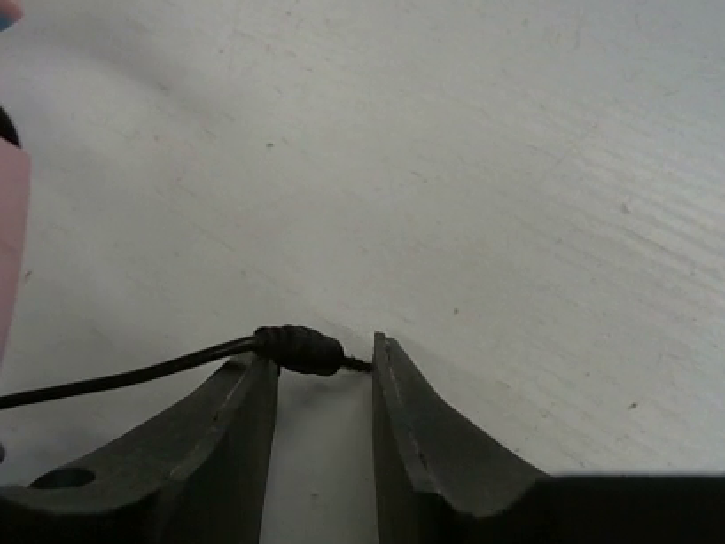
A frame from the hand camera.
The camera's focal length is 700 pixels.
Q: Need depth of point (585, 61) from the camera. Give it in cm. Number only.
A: 16.9
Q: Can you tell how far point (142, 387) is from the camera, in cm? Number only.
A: 16.3
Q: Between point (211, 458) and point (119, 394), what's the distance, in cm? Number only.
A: 8.9
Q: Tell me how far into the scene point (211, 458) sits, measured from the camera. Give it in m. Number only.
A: 0.084
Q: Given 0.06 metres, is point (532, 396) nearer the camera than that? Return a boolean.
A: False
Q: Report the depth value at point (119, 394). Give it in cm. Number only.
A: 16.3
